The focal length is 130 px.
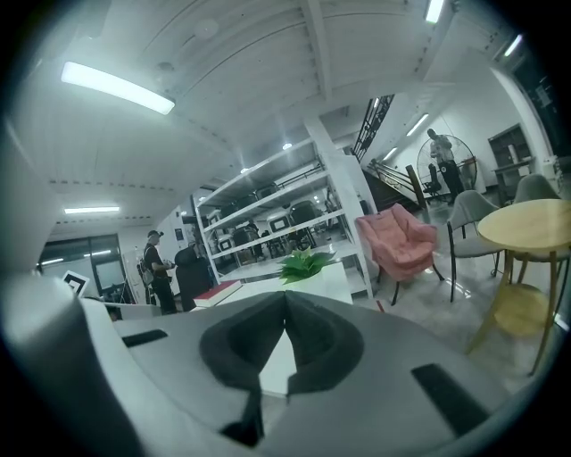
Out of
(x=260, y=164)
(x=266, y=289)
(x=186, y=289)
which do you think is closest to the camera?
(x=266, y=289)

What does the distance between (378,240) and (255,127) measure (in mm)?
2491

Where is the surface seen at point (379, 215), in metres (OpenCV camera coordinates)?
(1.181, -0.134, 1.457)

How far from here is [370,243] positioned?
1253 mm

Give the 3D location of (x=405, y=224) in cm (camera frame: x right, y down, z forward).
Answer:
(136.8, -2.1, 121.2)

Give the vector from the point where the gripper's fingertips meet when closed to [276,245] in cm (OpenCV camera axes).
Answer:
(-28.6, 64.9, 466.0)

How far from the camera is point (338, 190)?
161.8 centimetres

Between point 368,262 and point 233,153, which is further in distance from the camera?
point 233,153

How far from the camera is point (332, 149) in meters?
1.618

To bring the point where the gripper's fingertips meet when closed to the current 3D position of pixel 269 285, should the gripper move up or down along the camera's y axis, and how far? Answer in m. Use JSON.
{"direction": "down", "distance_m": 0.273}

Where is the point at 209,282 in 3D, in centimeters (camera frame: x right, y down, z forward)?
(-64.4, 48.2, 101.6)

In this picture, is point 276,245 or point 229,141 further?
point 276,245

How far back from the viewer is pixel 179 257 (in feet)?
3.591

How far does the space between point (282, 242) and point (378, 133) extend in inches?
194.56

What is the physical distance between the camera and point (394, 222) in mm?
1358

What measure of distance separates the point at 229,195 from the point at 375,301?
2.403m

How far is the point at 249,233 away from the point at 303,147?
1.299 metres

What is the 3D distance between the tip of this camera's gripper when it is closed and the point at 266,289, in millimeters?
621

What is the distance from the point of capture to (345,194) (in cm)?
159.1

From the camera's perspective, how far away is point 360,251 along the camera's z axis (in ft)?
3.960

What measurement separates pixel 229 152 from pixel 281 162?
1293 millimetres

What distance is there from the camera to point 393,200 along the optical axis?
3.488 meters

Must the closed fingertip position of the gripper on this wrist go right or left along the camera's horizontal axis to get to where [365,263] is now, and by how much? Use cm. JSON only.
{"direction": "right", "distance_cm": 82.0}

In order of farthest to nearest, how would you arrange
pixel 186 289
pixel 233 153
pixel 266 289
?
pixel 233 153 > pixel 186 289 > pixel 266 289

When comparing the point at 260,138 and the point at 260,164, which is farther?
the point at 260,138

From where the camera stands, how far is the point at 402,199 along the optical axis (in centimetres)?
326.0

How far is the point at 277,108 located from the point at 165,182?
8.911ft
